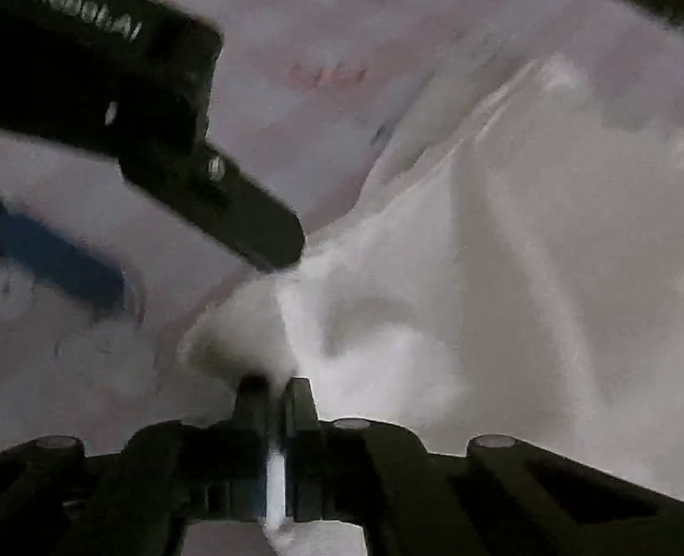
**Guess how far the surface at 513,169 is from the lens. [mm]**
Maybe 302 mm.

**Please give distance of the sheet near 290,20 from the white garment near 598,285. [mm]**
Roughly 235 mm.

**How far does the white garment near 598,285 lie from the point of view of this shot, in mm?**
263 mm.

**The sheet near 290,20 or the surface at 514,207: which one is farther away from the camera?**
The sheet near 290,20 sits farther back.

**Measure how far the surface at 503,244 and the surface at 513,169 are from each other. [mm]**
I'd say 49 mm.

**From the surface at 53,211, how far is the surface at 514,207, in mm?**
Estimated: 202 mm.

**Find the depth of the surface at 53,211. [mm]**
Looks like 264 mm.

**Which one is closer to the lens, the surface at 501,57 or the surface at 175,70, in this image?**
The surface at 175,70 is closest.

